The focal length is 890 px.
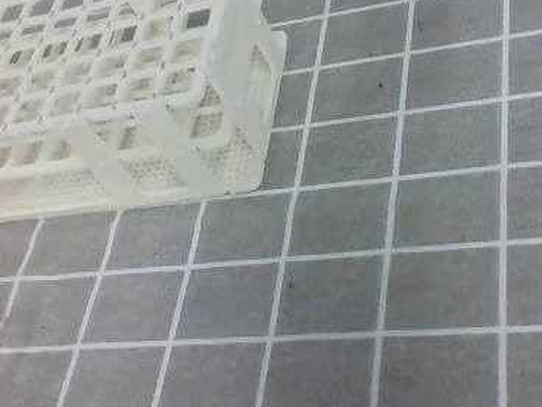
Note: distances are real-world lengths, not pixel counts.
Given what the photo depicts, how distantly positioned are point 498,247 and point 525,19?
12.5 cm

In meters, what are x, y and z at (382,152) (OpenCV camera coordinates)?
(0.050, -0.023, 0.403)

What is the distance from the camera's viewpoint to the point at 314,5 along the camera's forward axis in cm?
48.1

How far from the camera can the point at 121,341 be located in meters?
0.39

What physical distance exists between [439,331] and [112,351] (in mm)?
144

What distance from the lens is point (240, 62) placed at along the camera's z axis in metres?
0.41

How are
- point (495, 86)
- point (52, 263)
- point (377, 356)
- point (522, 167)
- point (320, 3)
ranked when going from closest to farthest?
point (377, 356) < point (522, 167) < point (495, 86) < point (52, 263) < point (320, 3)

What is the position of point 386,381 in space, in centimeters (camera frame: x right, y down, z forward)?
(4.3, 6.7, 33.6)

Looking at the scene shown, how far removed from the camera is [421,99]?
413mm

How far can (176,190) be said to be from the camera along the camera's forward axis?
0.42 m

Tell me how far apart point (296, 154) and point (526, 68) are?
11.1 centimetres

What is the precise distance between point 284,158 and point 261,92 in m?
0.04

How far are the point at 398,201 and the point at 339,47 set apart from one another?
10.7cm

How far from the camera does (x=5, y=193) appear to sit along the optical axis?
1.503 feet

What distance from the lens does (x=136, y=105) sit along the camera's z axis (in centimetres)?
37.7

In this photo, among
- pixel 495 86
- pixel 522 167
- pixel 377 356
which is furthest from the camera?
pixel 495 86

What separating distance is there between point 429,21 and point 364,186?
0.332ft

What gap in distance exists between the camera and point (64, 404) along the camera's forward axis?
38.6 centimetres

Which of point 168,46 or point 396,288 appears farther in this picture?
point 168,46

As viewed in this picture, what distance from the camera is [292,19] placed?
1.578ft

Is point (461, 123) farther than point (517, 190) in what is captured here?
Yes

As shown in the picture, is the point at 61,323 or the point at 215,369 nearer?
the point at 215,369

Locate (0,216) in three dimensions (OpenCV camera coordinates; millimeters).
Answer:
(-140, 7, 468)
